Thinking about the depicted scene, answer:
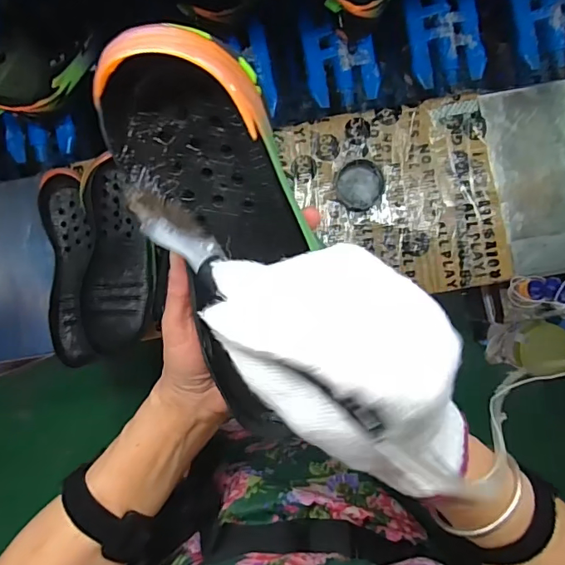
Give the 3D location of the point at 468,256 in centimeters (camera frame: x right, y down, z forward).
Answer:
(23.7, -3.3, 60.5)

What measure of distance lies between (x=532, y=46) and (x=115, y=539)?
0.731 m

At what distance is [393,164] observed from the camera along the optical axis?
60.3 cm

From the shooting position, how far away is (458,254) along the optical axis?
1.984 ft

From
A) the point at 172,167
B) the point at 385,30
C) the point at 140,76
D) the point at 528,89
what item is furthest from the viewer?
the point at 385,30

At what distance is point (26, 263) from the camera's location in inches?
36.09

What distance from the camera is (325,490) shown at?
1.251 ft

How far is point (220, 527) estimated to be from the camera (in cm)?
36.0

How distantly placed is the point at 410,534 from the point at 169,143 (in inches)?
12.72

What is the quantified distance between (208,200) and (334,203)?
362 millimetres

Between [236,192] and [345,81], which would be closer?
[236,192]

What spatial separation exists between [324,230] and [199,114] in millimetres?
384

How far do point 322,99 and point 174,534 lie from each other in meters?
0.538

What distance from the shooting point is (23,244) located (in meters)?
0.907

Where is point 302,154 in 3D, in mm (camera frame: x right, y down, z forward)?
(26, -164, 605)

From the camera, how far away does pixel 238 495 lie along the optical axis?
0.373 m

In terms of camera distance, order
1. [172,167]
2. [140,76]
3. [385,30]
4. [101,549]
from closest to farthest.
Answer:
[140,76] < [172,167] < [101,549] < [385,30]

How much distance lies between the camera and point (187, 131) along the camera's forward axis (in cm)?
24.6

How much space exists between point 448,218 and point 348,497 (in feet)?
1.234

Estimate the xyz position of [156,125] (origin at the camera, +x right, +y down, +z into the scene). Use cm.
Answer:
(-6.5, -8.0, 24.4)

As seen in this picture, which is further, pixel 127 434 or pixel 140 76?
pixel 127 434

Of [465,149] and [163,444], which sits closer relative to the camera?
[163,444]

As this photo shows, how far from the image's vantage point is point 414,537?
0.358 meters
